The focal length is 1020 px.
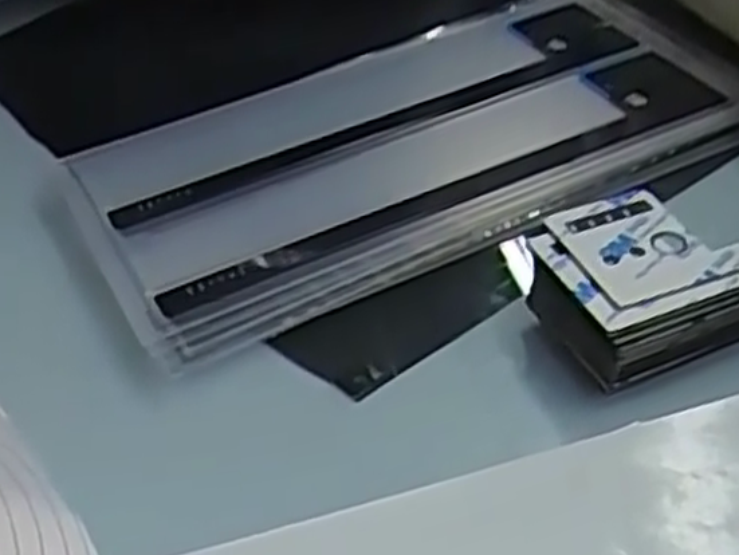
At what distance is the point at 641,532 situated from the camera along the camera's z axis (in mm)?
250

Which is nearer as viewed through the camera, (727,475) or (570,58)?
(727,475)

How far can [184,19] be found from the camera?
54.5 centimetres

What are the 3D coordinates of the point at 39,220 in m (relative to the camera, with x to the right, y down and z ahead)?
(-0.120, -0.021, 0.370)

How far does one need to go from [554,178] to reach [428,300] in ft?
0.223

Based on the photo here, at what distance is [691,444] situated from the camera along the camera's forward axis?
0.270 metres

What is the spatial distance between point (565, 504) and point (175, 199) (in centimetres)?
17.5

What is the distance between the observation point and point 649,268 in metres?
0.291

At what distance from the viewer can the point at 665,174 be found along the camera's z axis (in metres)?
0.359

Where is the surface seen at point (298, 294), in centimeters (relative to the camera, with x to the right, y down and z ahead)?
(-2.2, 0.5, 31.9)

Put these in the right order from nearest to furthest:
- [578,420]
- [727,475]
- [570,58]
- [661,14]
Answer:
1. [727,475]
2. [578,420]
3. [570,58]
4. [661,14]

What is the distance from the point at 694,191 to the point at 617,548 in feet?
0.526

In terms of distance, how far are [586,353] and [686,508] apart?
5.0 centimetres

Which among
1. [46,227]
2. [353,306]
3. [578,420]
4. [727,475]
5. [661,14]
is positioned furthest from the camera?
[661,14]

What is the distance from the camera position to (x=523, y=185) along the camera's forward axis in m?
0.349

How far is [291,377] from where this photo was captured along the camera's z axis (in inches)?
11.87

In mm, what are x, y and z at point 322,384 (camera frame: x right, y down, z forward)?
(-14, 31, 299)

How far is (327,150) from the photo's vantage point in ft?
1.212

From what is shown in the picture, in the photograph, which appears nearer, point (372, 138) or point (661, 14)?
point (372, 138)

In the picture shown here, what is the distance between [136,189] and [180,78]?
256 mm

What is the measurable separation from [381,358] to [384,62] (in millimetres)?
158

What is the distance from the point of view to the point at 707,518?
25.4cm

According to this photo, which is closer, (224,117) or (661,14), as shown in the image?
(224,117)
